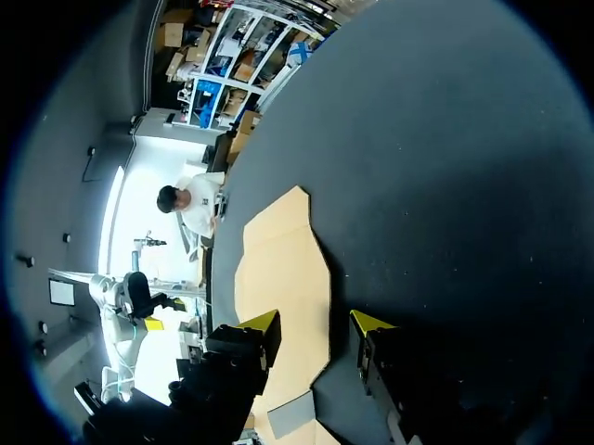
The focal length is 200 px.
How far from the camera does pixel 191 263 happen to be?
266.2 cm

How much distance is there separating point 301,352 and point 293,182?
0.541 ft

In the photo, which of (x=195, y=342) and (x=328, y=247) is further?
(x=195, y=342)

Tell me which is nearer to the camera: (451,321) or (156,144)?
(451,321)

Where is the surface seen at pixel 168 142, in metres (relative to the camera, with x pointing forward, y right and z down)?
(2.455, -2.534, -1.689)

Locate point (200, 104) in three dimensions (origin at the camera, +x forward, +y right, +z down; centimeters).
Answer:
(230.1, -185.0, -223.0)

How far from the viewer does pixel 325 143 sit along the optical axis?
15.9 cm

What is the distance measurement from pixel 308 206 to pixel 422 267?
0.109 meters

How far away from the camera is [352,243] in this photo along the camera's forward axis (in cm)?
12.0

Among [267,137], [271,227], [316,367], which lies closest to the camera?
[316,367]

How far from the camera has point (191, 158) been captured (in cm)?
276.8

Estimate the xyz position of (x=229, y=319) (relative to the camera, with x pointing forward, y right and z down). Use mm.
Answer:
(388, -186, 185)

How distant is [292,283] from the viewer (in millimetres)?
169

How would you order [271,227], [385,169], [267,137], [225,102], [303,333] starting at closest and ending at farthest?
[385,169], [303,333], [271,227], [267,137], [225,102]

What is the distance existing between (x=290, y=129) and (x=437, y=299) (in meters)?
0.249

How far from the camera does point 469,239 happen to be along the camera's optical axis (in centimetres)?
6.2

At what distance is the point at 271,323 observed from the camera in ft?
0.309

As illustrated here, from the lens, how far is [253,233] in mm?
279

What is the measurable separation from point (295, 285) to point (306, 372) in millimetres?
78

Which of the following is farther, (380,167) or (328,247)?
(328,247)

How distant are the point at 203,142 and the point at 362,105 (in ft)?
11.873

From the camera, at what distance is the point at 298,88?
240mm

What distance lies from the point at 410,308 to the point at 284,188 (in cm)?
17.9
